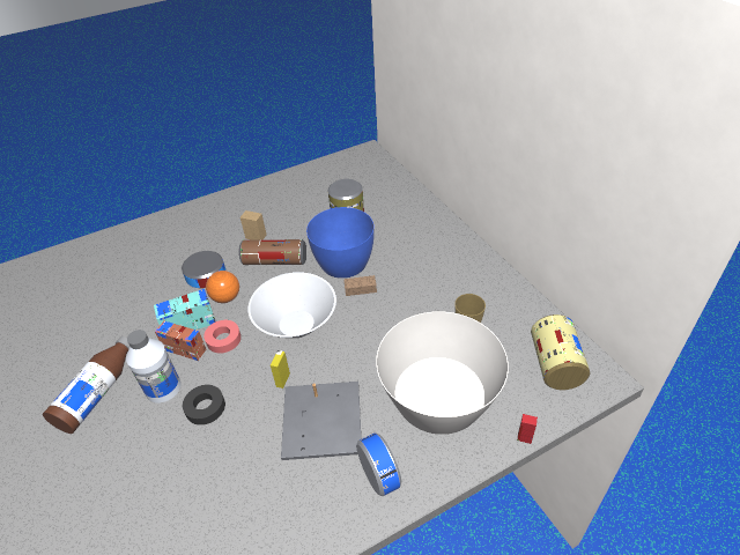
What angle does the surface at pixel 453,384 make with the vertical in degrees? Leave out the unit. 90
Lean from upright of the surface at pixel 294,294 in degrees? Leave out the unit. 39
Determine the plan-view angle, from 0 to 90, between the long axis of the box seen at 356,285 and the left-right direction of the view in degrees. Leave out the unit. 7
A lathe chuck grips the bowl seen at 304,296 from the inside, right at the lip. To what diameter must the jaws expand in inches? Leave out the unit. 6.0
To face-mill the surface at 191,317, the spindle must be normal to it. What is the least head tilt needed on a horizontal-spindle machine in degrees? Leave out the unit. 0
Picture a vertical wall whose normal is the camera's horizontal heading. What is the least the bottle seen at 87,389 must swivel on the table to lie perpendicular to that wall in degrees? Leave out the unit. 23
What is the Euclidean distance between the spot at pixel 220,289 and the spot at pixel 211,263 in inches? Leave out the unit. 4.1
